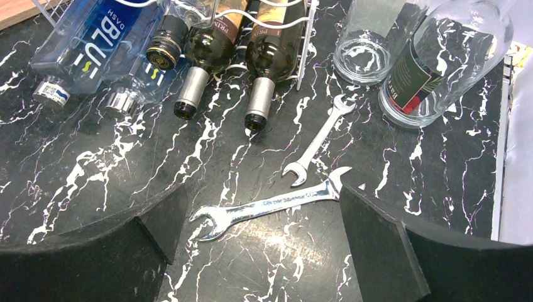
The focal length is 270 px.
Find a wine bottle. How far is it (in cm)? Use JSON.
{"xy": [210, 47], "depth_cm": 36.8}
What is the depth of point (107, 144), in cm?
37.5
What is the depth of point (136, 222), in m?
0.092
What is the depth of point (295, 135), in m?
0.392
